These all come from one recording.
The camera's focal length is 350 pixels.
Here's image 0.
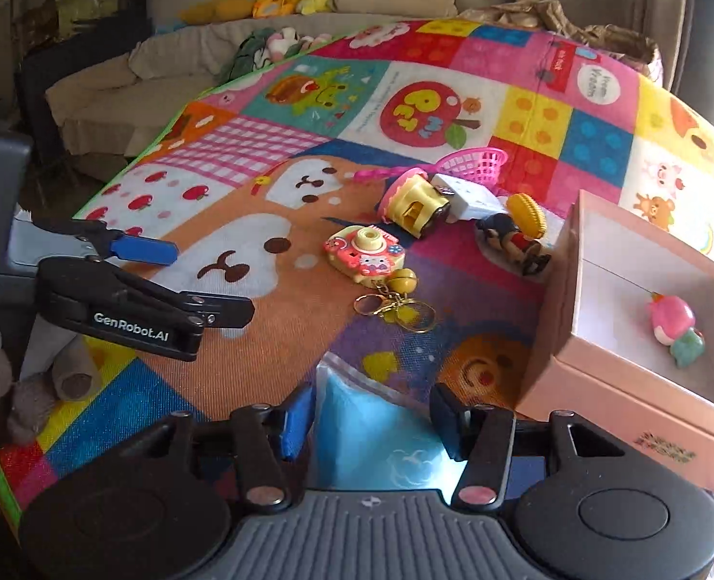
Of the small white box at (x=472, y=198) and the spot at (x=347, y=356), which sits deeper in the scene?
The small white box at (x=472, y=198).
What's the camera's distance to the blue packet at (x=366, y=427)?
11.3 cm.
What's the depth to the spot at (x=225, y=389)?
19.3 cm.
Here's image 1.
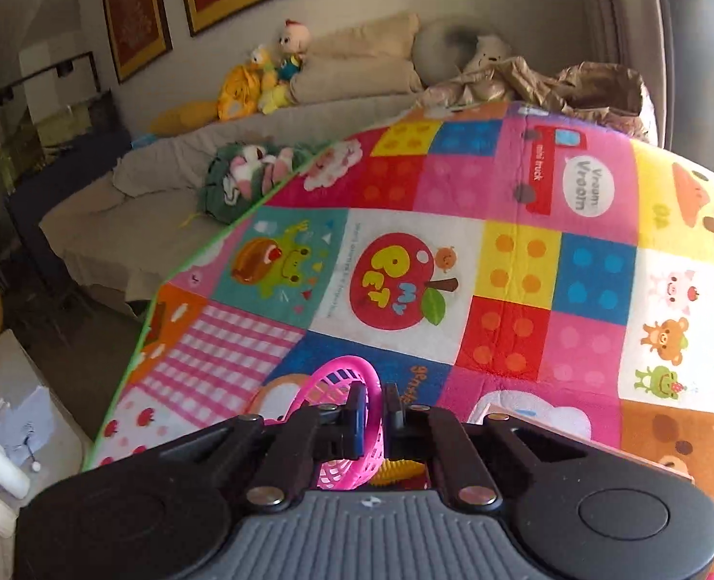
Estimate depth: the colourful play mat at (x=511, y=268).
41.0 cm.
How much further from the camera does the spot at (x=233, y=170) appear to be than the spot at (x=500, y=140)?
44.7 cm.
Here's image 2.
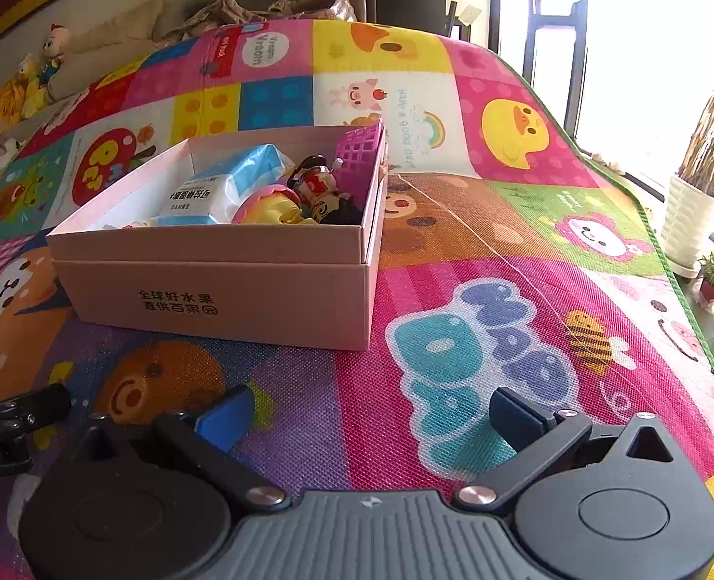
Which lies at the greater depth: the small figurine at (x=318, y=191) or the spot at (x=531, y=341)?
The small figurine at (x=318, y=191).
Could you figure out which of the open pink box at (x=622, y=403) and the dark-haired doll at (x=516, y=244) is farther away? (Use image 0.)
The dark-haired doll.
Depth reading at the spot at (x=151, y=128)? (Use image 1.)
159.7 cm.
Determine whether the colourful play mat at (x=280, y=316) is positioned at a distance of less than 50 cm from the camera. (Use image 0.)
Yes.
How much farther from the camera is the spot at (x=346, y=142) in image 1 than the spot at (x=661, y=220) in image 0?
26.3 cm.
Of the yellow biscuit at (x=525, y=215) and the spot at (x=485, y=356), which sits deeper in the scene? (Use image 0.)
The yellow biscuit at (x=525, y=215).
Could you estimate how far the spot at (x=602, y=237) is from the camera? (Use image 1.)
35.8 cm.
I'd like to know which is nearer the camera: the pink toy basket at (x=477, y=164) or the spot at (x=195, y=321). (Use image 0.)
The spot at (x=195, y=321).
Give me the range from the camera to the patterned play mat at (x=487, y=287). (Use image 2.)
21.5 cm.
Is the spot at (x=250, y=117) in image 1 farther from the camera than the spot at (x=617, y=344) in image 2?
Yes.
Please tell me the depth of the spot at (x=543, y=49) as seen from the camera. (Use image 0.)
43.2 cm.
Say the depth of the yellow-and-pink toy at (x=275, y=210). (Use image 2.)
20.8 cm.
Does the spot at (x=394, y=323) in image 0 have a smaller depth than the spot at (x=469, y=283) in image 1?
Yes.
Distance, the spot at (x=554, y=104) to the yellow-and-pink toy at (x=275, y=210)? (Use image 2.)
302.0 cm.
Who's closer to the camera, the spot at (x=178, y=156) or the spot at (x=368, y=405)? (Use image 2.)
The spot at (x=368, y=405).
